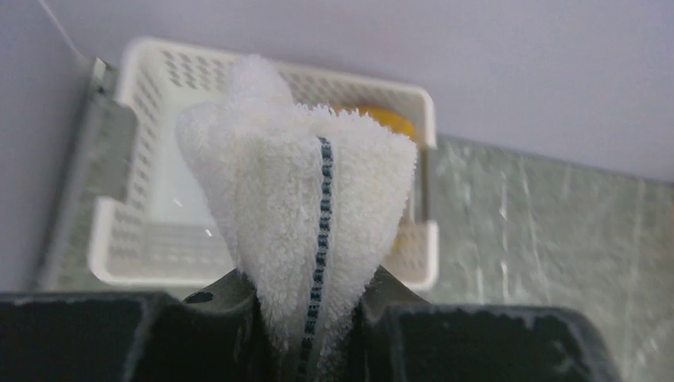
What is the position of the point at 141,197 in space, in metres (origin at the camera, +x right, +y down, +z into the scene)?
(-0.186, 0.004, 0.327)

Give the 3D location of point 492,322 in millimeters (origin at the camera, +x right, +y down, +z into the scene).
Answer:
(15, 12, 33)

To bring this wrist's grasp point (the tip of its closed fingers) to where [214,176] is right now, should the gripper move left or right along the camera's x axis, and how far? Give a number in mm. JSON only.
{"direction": "left", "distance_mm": 26}

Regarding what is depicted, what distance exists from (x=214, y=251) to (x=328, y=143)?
12.33 inches

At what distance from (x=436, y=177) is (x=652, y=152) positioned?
0.302 m

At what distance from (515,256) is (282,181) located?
463 millimetres

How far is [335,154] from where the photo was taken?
0.257 ft

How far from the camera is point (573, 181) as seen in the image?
0.509 meters

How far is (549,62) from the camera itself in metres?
0.307

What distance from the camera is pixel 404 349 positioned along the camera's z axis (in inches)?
1.22

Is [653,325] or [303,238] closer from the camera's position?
[303,238]

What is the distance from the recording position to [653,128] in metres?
0.401

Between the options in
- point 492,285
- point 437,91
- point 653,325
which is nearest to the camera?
point 437,91

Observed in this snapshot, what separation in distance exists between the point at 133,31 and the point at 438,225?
1.292ft

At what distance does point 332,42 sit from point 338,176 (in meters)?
0.271

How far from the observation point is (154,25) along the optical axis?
0.313 metres

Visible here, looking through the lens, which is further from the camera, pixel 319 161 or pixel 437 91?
pixel 437 91

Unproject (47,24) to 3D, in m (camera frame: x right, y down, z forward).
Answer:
(-0.265, -0.155, 0.312)

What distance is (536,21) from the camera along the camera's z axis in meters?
0.263

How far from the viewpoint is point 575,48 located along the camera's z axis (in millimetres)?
286

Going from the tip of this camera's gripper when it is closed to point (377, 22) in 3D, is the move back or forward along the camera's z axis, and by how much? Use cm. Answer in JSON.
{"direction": "forward", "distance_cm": 13.4}

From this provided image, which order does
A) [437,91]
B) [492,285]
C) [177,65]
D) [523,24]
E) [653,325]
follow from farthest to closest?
1. [653,325]
2. [492,285]
3. [437,91]
4. [177,65]
5. [523,24]

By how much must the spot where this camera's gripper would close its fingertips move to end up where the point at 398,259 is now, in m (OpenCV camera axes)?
(0.073, 0.053, 0.217)

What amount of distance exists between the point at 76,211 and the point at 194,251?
0.122 metres

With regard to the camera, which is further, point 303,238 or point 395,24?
point 395,24

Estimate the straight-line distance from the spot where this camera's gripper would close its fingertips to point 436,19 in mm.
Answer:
217

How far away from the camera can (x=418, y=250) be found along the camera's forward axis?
0.347 metres
